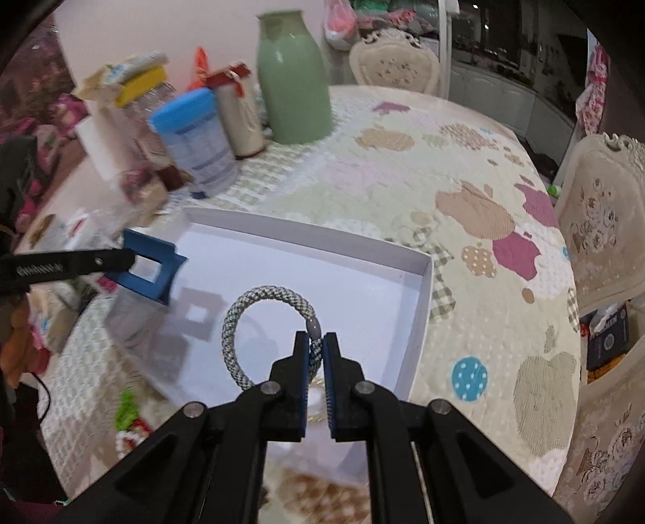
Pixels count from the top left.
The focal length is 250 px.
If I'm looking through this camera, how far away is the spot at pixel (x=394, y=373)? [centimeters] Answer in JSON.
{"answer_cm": 19.2}
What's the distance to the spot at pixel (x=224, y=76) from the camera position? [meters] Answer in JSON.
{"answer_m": 0.280}
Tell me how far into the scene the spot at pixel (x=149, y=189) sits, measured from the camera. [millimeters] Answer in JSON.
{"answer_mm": 353}
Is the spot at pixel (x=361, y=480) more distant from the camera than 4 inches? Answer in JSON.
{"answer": true}
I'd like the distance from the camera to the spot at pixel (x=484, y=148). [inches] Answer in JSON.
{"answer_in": 14.7}
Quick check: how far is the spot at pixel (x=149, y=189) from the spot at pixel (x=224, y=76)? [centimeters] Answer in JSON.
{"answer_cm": 23.4}
